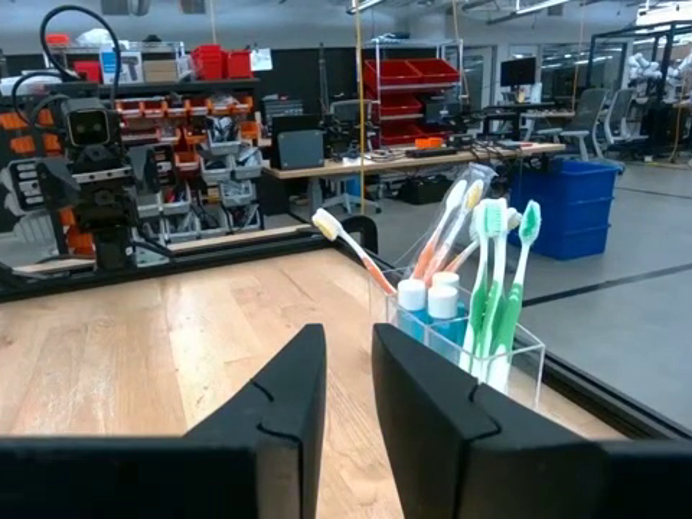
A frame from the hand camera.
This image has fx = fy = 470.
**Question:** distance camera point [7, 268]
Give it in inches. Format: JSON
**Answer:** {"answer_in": 24.9}

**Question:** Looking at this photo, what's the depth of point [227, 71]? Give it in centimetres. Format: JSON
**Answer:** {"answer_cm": 221.3}

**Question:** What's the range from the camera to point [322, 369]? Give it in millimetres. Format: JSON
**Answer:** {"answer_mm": 82}

